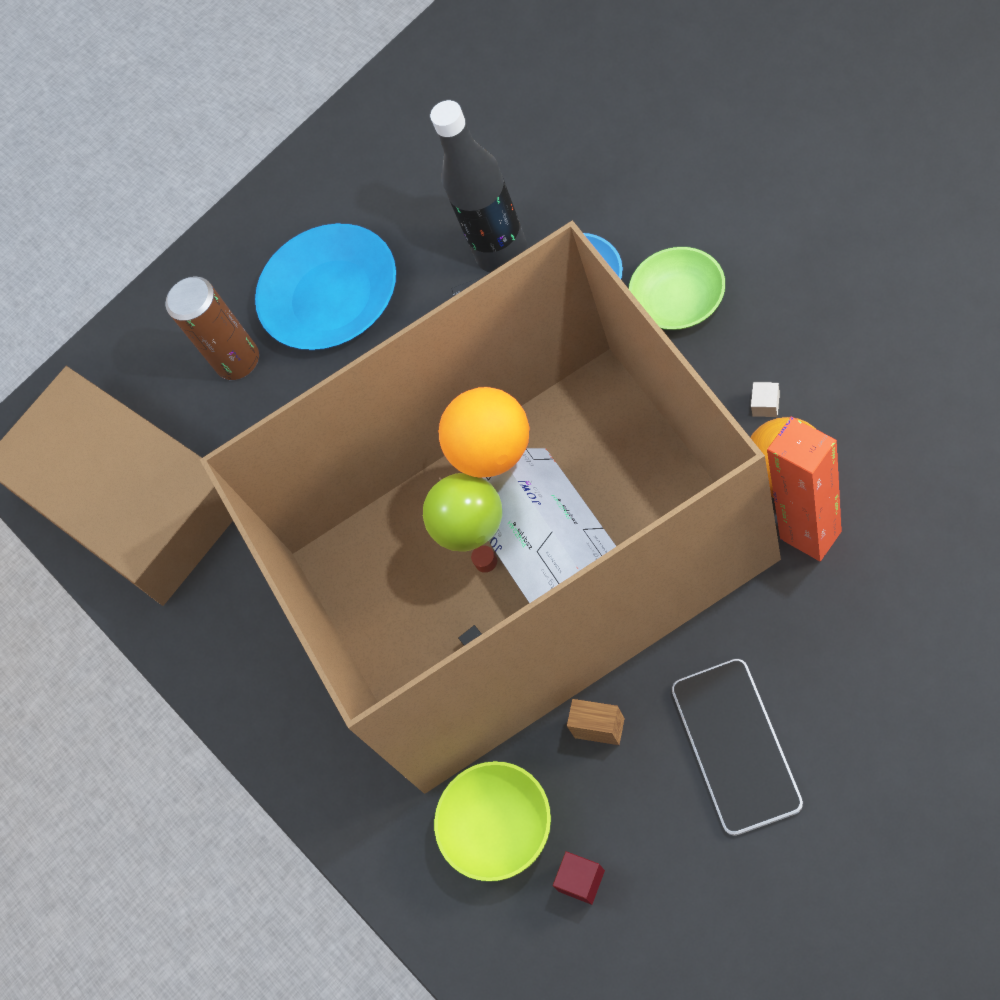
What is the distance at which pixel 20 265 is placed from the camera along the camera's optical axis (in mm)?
2897

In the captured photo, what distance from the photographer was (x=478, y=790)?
1.319m

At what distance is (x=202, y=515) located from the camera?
146.8 centimetres

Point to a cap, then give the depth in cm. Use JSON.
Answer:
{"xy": [484, 559], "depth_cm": 140.7}

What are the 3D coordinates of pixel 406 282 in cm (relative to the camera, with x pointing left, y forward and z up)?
(10.4, 159.4, 24.1)

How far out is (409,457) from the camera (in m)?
1.454

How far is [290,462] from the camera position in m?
1.355

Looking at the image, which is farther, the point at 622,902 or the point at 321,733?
the point at 321,733

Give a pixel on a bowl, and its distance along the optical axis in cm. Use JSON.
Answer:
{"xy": [678, 287], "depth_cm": 150.4}

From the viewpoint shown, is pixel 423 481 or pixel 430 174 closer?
pixel 423 481

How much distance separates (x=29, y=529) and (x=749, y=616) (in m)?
0.786

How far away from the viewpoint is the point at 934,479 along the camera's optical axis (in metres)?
1.354

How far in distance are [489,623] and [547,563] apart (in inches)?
4.42

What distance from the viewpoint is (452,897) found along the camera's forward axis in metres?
1.293

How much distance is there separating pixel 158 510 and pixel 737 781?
0.636 m

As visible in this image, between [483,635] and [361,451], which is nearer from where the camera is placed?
[483,635]

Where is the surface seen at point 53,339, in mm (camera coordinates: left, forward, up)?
(868, 2795, 312)

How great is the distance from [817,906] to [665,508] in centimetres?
39.8

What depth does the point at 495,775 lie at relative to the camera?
4.312 feet
